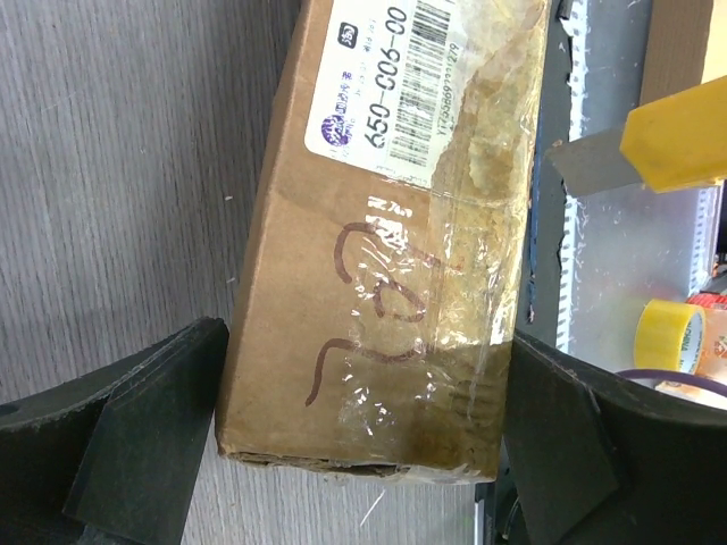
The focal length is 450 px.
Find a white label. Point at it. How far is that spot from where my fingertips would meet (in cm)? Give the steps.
Where the fingertips would meet: pixel (354, 329), depth ≈ 14.9 cm
White label: pixel (390, 84), depth ≈ 11.8 cm
Forward = object depth - fingertip depth = 11.8 - 14.9 = -3.1 cm
Right of the fingertips ≈ 1.0 cm
Down from the fingertips ≈ -6.9 cm
Total distance = √(forward² + right² + down²) = √((-3.1)² + 1.0² + (-6.9)²) = 7.6 cm
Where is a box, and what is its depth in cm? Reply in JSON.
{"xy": [375, 318], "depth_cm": 11.2}
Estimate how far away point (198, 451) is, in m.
0.123
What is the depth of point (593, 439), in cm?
8.2
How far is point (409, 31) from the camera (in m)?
0.120
